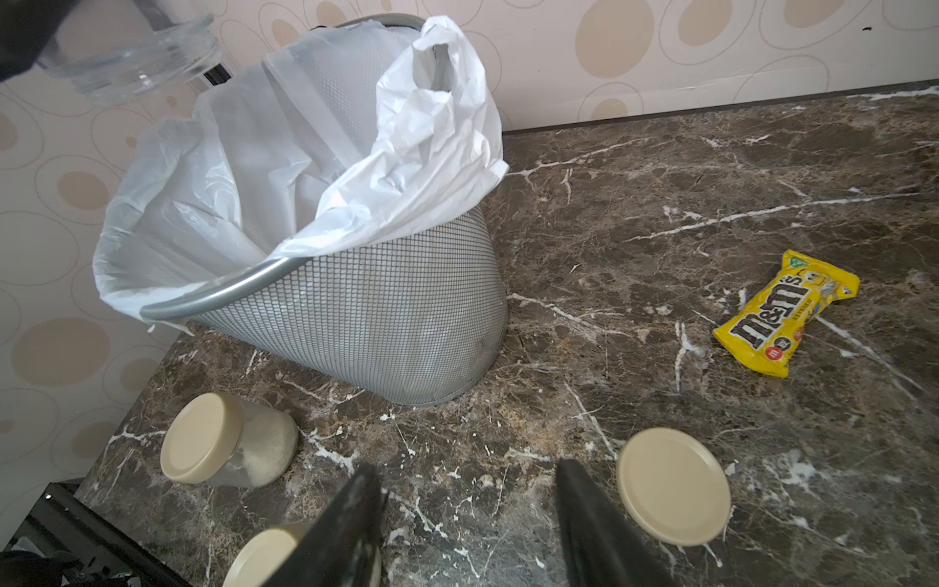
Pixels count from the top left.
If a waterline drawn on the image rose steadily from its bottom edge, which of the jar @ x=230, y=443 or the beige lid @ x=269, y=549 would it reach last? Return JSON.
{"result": "the jar"}
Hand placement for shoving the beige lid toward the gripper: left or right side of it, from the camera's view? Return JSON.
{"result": "left"}
